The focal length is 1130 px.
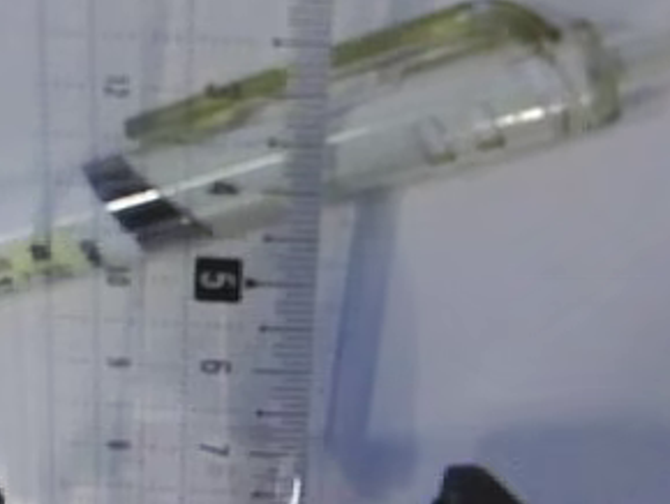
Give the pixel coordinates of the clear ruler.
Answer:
(195, 102)

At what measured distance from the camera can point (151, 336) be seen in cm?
12.3

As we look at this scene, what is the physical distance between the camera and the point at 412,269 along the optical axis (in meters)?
0.128

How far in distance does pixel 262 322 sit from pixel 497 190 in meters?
0.029

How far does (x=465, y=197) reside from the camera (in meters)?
0.126

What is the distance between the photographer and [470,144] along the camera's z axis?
0.117m

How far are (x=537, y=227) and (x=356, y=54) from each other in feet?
0.091

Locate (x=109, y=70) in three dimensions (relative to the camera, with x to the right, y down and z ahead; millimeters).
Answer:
(-24, -19, 119)

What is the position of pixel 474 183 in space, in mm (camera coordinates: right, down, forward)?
(15, -7, 126)

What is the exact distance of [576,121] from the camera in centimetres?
11.7

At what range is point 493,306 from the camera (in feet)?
0.422

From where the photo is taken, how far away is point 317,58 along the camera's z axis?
0.116 meters

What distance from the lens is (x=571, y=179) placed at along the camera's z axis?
12.5 centimetres

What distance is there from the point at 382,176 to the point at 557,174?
0.020m
